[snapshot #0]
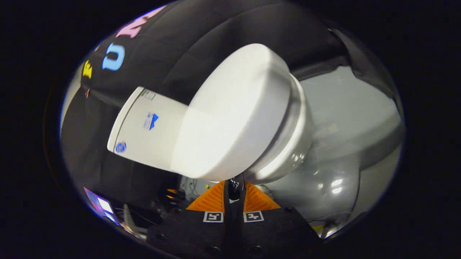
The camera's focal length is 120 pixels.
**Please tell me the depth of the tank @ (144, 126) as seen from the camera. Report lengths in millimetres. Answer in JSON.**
{"answer_mm": 369}

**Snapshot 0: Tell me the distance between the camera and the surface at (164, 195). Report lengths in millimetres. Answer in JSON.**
{"answer_mm": 1007}

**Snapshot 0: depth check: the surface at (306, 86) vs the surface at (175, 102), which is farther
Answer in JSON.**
{"answer": "surface at (175, 102)"}

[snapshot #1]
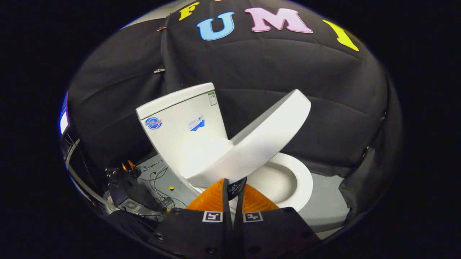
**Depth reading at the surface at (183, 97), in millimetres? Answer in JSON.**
{"answer_mm": 363}

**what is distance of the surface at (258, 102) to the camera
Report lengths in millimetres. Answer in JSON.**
{"answer_mm": 684}

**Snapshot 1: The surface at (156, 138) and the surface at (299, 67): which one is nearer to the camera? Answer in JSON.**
{"answer": "surface at (156, 138)"}

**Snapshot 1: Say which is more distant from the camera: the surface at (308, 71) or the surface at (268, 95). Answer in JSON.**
{"answer": "surface at (268, 95)"}

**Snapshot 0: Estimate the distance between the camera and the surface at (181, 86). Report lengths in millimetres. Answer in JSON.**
{"answer_mm": 692}

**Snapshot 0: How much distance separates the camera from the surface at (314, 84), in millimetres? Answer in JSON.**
{"answer_mm": 381}

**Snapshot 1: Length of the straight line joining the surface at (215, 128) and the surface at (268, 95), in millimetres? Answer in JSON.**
{"answer_mm": 376}

